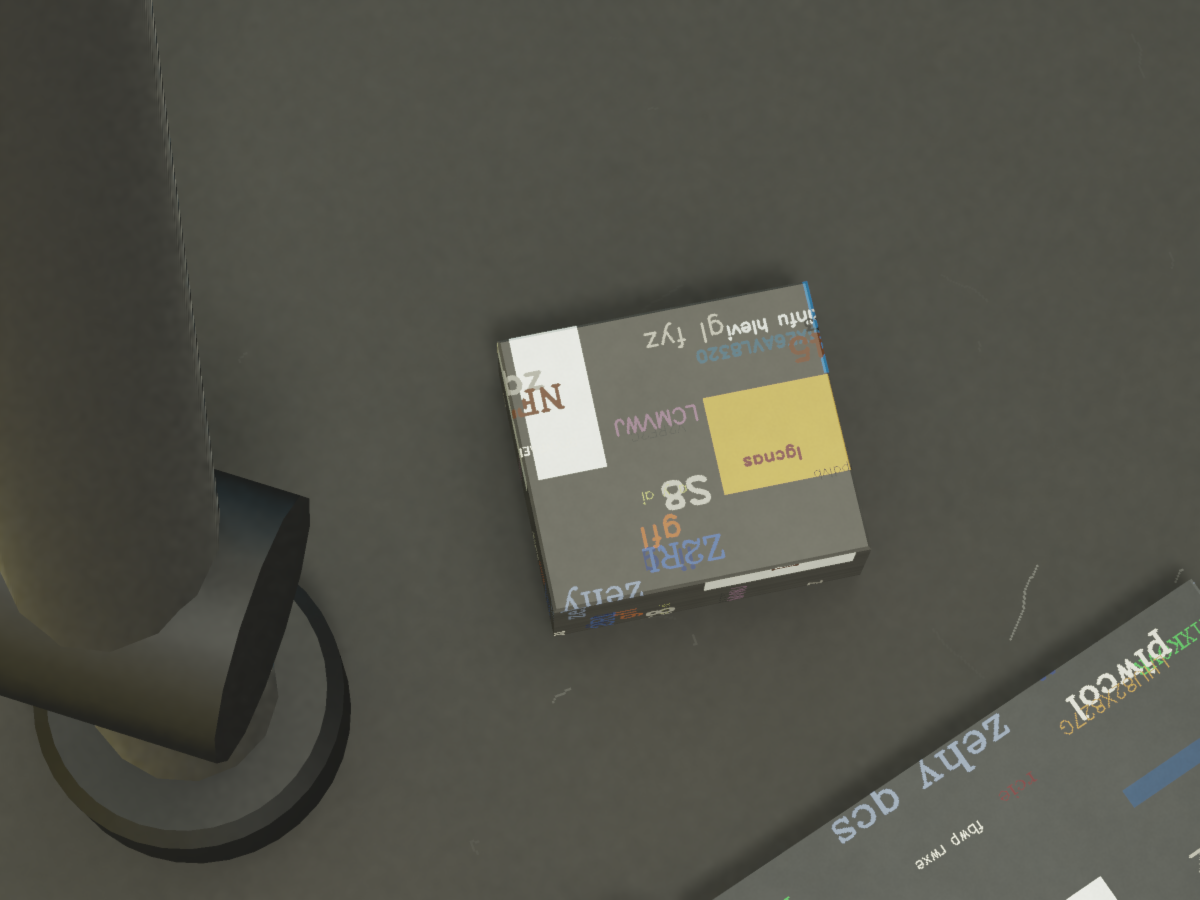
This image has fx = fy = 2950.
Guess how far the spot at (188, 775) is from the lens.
28.5 inches

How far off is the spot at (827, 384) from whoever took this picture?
30.2 inches

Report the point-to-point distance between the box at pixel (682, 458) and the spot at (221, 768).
5.6 inches

